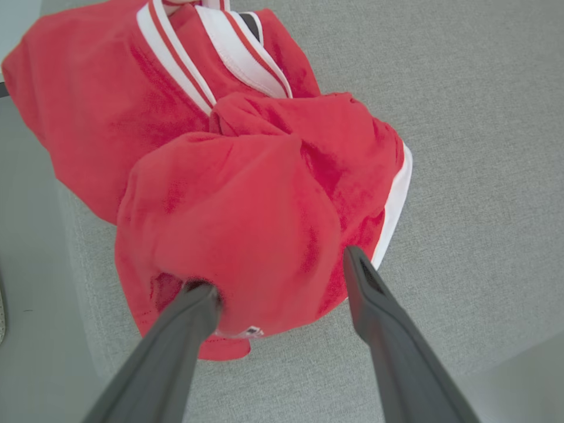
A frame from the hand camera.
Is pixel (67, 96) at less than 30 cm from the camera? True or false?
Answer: True
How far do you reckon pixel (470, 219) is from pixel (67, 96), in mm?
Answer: They're about 283 mm apart.
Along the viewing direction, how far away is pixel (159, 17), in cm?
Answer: Depth: 13.3 cm.
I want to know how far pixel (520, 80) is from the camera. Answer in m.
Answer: It's roughly 0.271 m from the lens.
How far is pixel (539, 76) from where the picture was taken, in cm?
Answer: That's 27.6 cm.
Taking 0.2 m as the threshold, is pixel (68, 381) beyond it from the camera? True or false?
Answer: True
